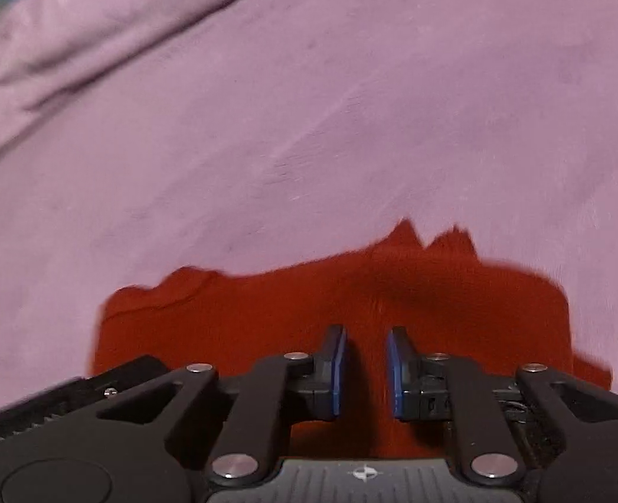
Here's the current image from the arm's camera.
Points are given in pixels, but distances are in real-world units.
- What's the as-the-crow-flies distance from the spot at (252,223) to the spot at (146,462)? Roughly is fine. Answer in a sentence.
- It's about 22 cm.
- Say the depth of the spot at (446,103). Roughly is fine. Answer in a sentence.
- It's about 24 cm away.
- Depth of the spot at (252,223) from the viewer? Roughly is fine. Tell me briefly.
- Looks like 27 cm.
